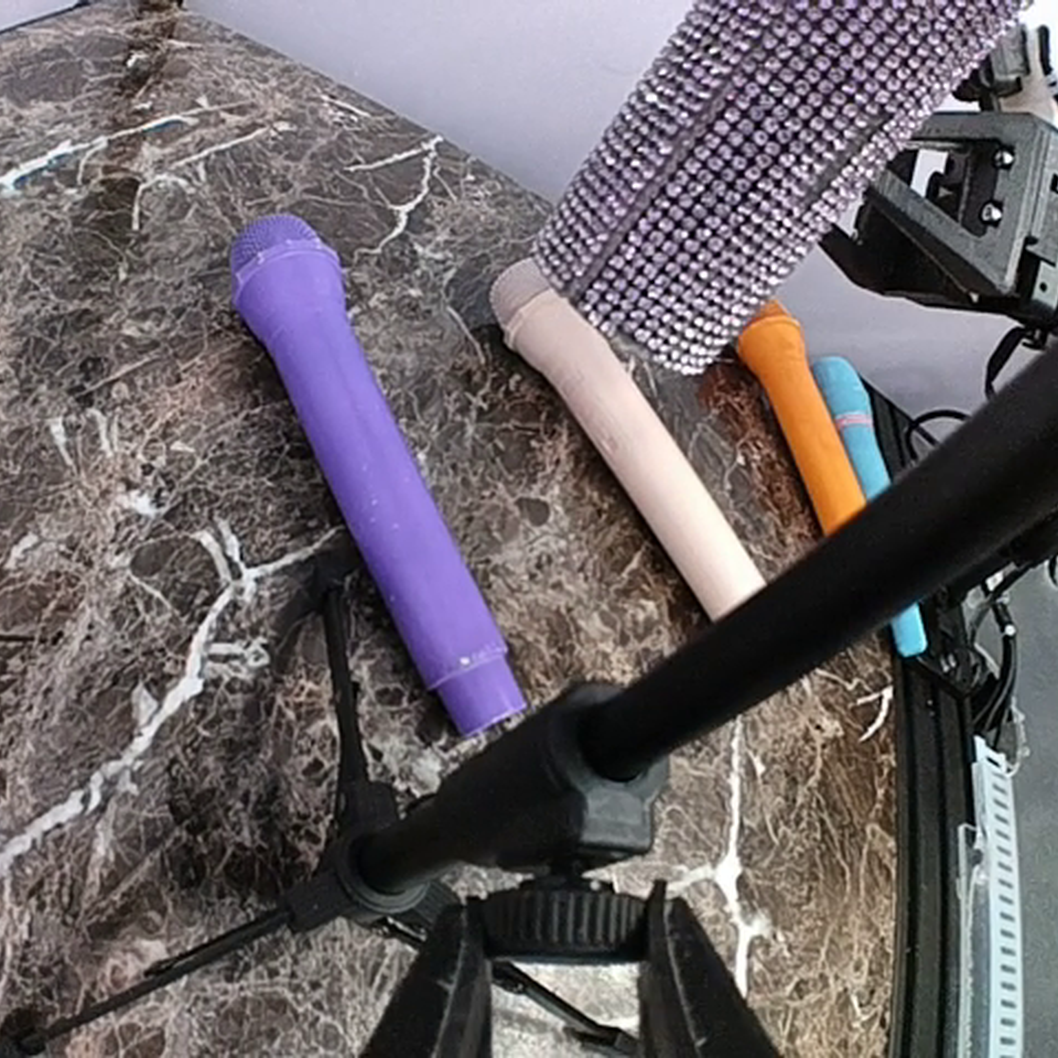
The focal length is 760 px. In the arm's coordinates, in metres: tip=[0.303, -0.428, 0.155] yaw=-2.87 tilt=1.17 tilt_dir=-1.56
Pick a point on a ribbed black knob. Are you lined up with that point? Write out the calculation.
Ribbed black knob: at (563, 918)
Going straight down, the gripper lands at: (320, 980)
Gap right in the image ≈ -0.005 m, ignoring height (the point only appears right of the landing spot because of the viewpoint)
Gap up in the image ≈ 0.000 m
Image right, in the arm's axes = (cos(yaw), sin(yaw)) = (cos(-2.87), sin(-2.87)) = (-0.963, -0.268)
Image up, in the arm's axes = (-sin(yaw), cos(yaw)) = (0.268, -0.963)
Move = gap right × image right + gap up × image up = -0.005 × (-0.963, -0.268) + 0.000 × (0.268, -0.963) = (0.005, 0.001) m
New position = tip + move = (0.303, -0.428) + (0.005, 0.001) = (0.308, -0.427) m
Distance to move = √(0.005² + 0.001²) = 0.005 m
Lined up (within 0.02 m)? 0.005 < 0.02, so yes
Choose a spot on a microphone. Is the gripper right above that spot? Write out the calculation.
Microphone: at (787, 155)
Going straight down, the gripper lands at: (320, 980)
Gap right in the image ≈ -0.006 m, ignoring height (the point only appears right of the landing spot because of the viewpoint)
Gap up in the image ≈ 0.079 m
Image right, in the arm's axes = (cos(yaw), sin(yaw)) = (cos(-2.87), sin(-2.87)) = (-0.963, -0.268)
Image up, in the arm's axes = (-sin(yaw), cos(yaw)) = (0.268, -0.963)
Move = gap right × image right + gap up × image up = -0.006 × (-0.963, -0.268) + 0.079 × (0.268, -0.963) = (0.027, -0.074) m
New position = tip + move = (0.303, -0.428) + (0.027, -0.074) = (0.330, -0.502) m
Distance to move = √(0.027² + (-0.074)²) = 0.079 m
Lined up (within 0.02 m)? 0.079 ≥ 0.02, so no
